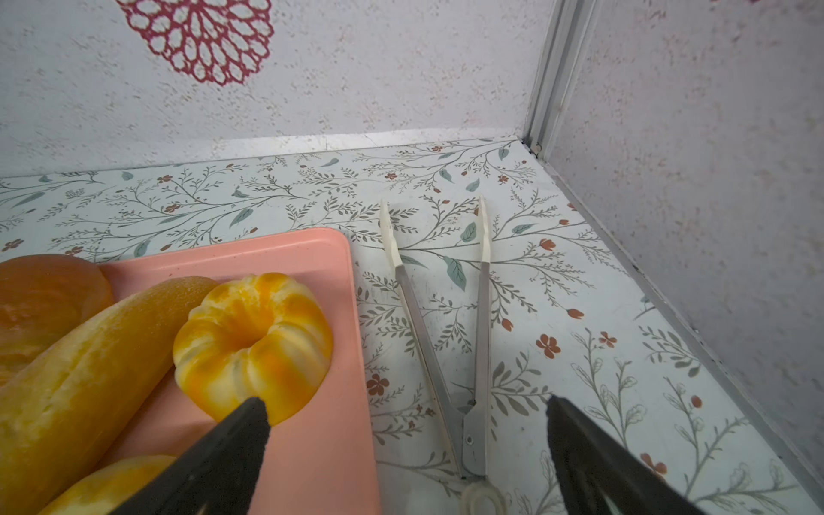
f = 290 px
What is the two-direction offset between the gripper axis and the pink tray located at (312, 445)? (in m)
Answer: Move the gripper 0.056 m to the left and 0.086 m down.
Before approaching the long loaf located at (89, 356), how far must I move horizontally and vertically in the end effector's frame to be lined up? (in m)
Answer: The sideways and vertical offset from the gripper's axis to the long loaf located at (89, 356) is 0.177 m to the left and 0.034 m down.
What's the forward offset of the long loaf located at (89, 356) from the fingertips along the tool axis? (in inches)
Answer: Looks like 2.3 in.
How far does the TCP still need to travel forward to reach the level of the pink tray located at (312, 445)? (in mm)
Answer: 42 mm ahead.
